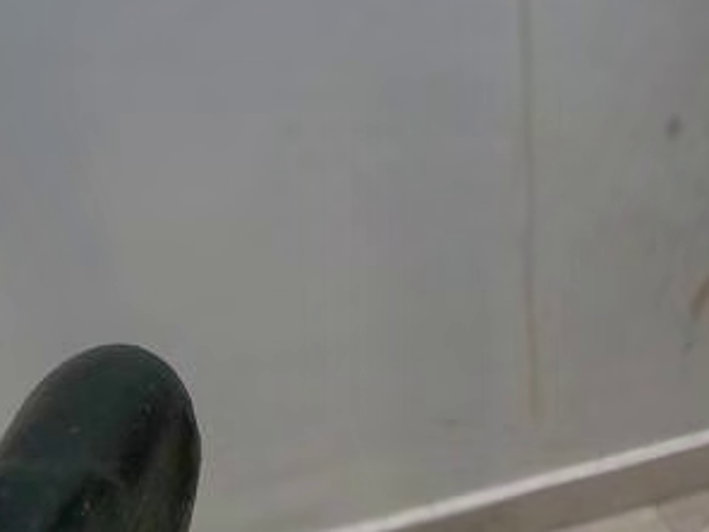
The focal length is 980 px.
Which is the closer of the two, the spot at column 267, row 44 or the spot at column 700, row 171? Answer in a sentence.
When the spot at column 267, row 44 and the spot at column 700, row 171 are compared by distance to the camera, the closer is the spot at column 267, row 44.
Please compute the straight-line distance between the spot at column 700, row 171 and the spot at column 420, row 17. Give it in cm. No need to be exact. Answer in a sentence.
The 3D distance between the spot at column 700, row 171 and the spot at column 420, row 17 comes to 31 centimeters.
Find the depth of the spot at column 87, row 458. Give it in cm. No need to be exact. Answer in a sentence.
The spot at column 87, row 458 appears at a camera distance of 8 centimeters.
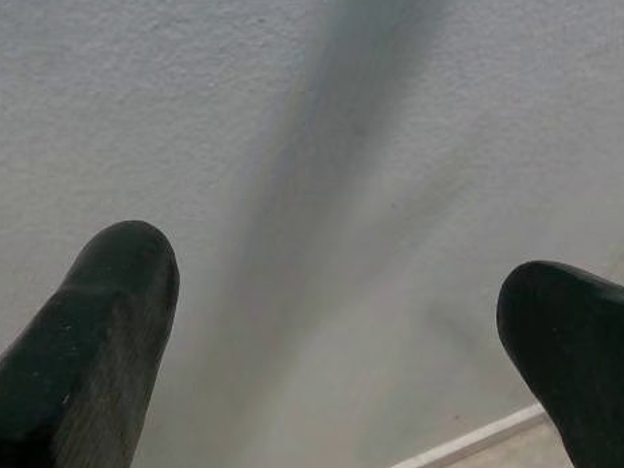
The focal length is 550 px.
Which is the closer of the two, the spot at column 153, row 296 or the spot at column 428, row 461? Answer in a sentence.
When the spot at column 153, row 296 and the spot at column 428, row 461 are compared by distance to the camera, the closer is the spot at column 153, row 296.
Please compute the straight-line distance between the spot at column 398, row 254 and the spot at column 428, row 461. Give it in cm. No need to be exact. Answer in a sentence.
The 3D distance between the spot at column 398, row 254 and the spot at column 428, row 461 comes to 54 centimeters.
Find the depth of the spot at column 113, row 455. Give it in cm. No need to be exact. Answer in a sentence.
The spot at column 113, row 455 appears at a camera distance of 7 centimeters.
